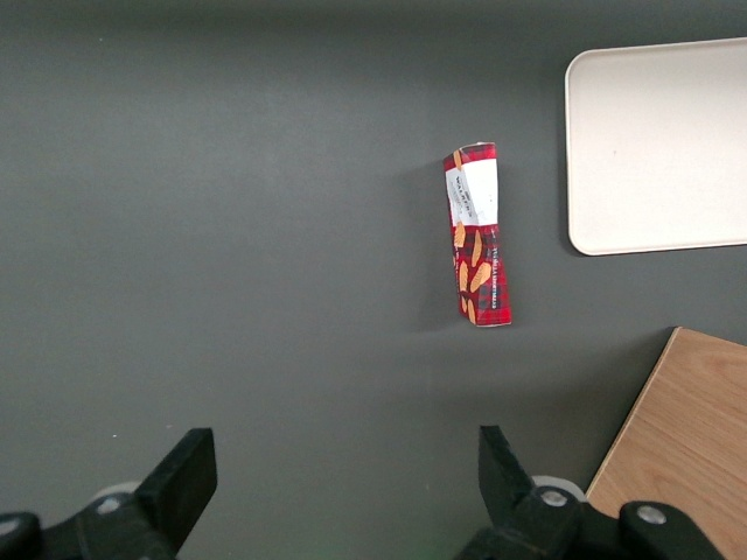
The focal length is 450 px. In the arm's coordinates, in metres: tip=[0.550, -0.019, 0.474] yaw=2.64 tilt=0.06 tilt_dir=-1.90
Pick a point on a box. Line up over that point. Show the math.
Box: at (479, 235)
Going straight down, the gripper lands at: (369, 287)
Gap right in the picture ≈ 0.132 m
Gap up in the picture ≈ 0.070 m
Picture right, in the arm's axes = (cos(yaw), sin(yaw)) = (cos(2.64), sin(2.64)) = (-0.877, 0.481)
Picture up, in the arm's axes = (-sin(yaw), cos(yaw)) = (-0.481, -0.877)
Move = gap right × picture right + gap up × picture up = 0.132 × (-0.877, 0.481) + 0.070 × (-0.481, -0.877) = (-0.149, 0.002) m
Target = tip + move = (0.550, -0.019) + (-0.149, 0.002) = (0.401, -0.017) m
Distance to move = √((-0.149)² + 0.002²) = 0.149 m
Already lined up (within 0.02 m)? 0.149 ≥ 0.02, so no
